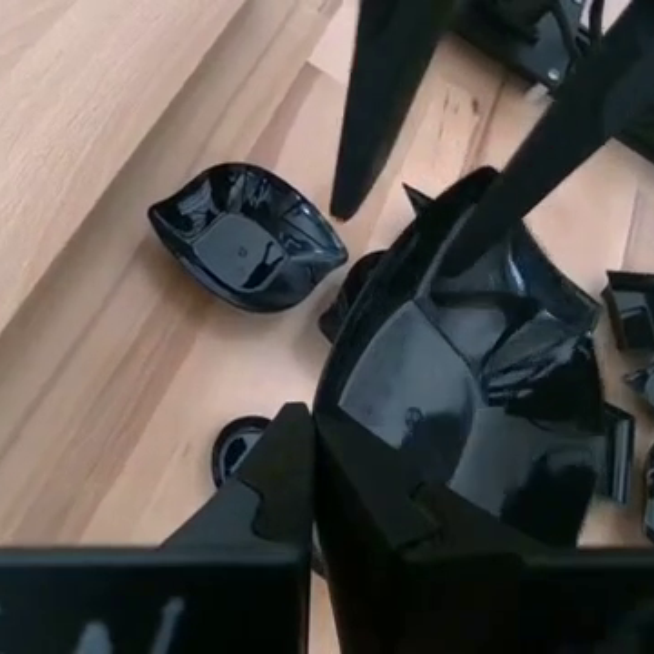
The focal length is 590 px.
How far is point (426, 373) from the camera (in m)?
0.137
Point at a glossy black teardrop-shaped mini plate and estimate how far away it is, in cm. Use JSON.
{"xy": [246, 233], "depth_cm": 31.4}
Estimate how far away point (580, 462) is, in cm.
15.1
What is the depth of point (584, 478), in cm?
15.1
